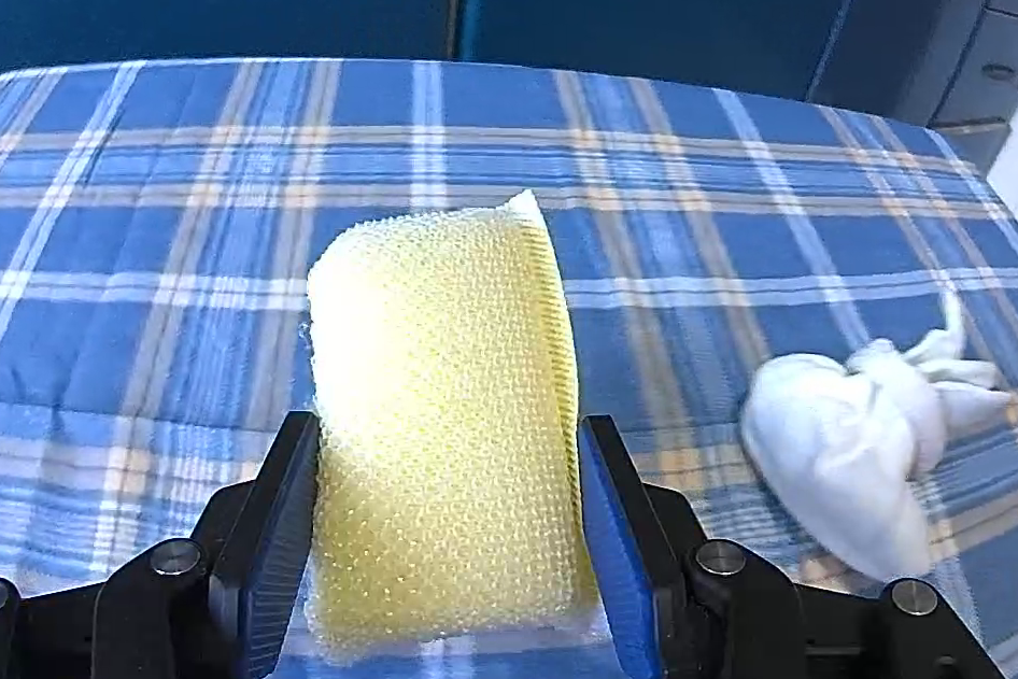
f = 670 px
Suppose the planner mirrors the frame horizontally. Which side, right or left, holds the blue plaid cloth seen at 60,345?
Right.

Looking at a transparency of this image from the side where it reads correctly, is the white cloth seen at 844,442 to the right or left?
Right.

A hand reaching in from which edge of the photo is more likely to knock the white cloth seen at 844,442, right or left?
Right.

